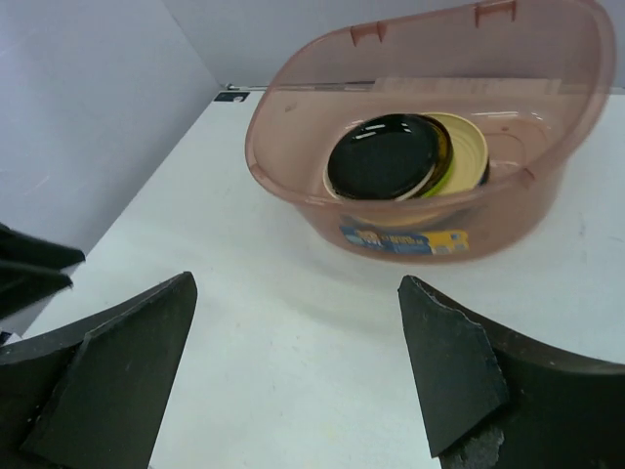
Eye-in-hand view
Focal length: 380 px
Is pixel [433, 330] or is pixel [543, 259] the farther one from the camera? pixel [543, 259]
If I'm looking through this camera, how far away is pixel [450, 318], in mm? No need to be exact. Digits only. 99
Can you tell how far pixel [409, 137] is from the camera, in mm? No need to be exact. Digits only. 514
